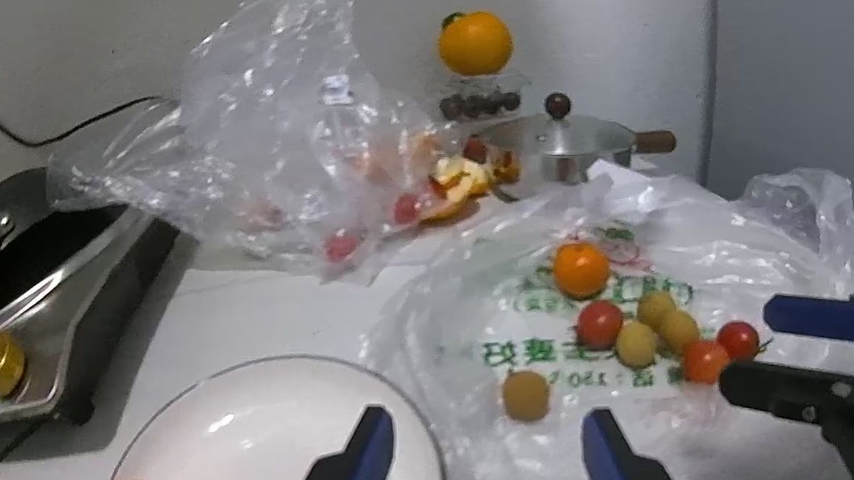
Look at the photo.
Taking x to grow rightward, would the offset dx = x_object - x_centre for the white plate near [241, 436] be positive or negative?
negative
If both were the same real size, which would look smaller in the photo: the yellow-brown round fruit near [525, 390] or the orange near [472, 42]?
the orange
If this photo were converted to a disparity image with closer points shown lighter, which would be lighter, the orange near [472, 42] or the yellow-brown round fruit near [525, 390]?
the yellow-brown round fruit
